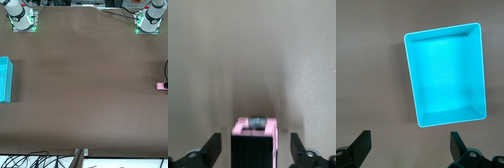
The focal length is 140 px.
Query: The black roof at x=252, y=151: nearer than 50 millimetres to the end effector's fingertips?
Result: yes
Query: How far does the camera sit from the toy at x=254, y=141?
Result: around 125 millimetres
